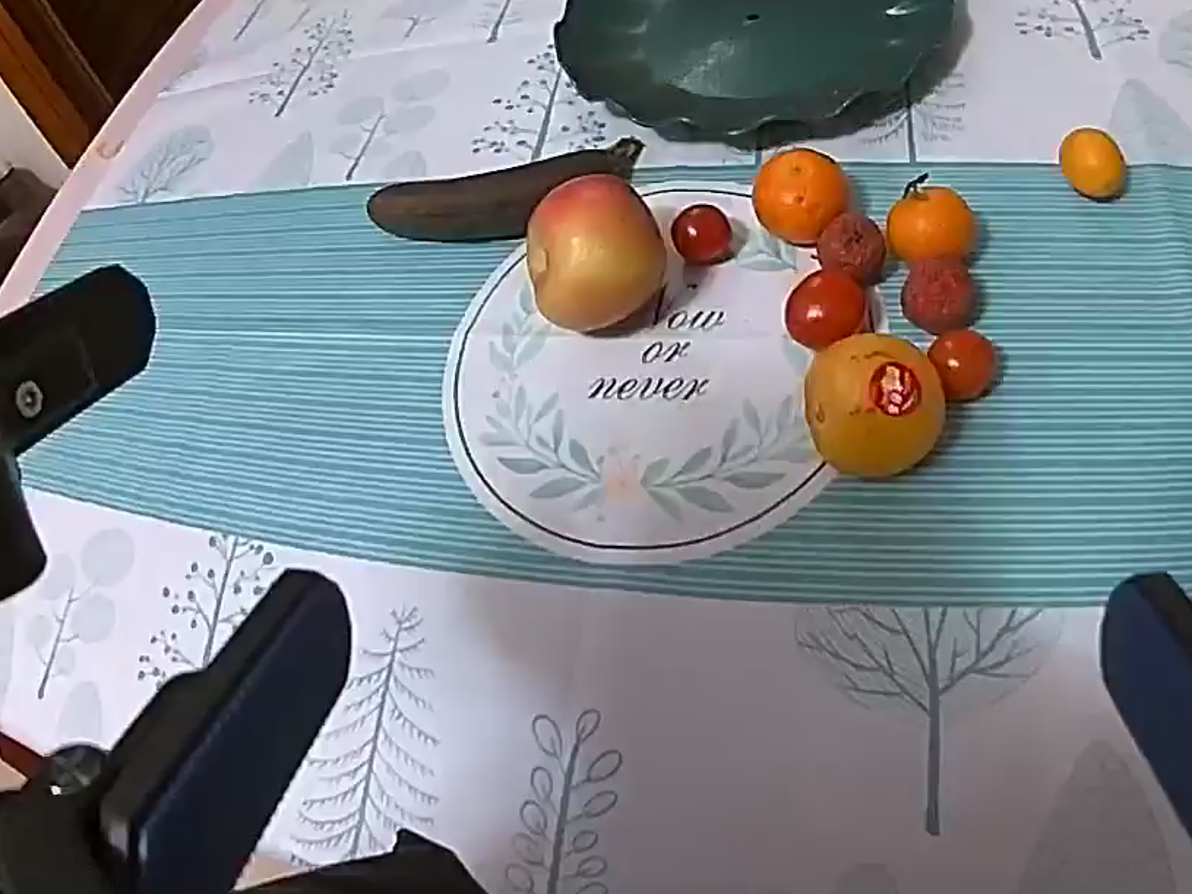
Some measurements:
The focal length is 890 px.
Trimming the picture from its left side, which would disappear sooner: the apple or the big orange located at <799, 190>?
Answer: The apple
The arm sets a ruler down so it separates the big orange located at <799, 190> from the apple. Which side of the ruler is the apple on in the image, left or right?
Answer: Left
